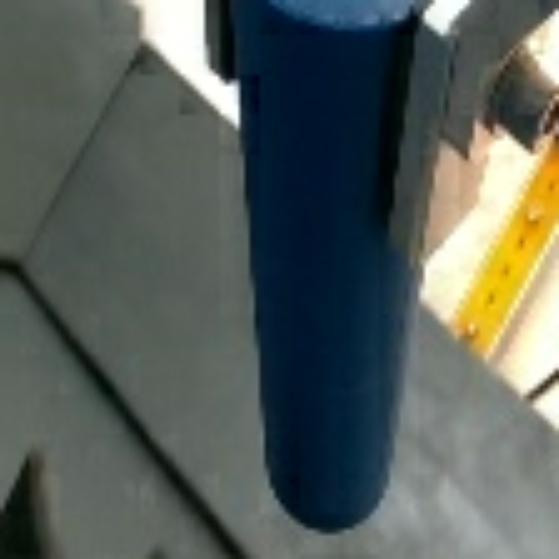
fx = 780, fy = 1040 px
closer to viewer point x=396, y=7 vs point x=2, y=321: point x=396, y=7
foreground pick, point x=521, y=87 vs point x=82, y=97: point x=521, y=87
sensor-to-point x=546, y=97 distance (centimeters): 11.0
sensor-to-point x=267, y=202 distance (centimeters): 14.0
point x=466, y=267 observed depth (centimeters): 65.2
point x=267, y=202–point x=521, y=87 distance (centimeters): 4.8
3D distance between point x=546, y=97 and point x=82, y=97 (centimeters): 56.3
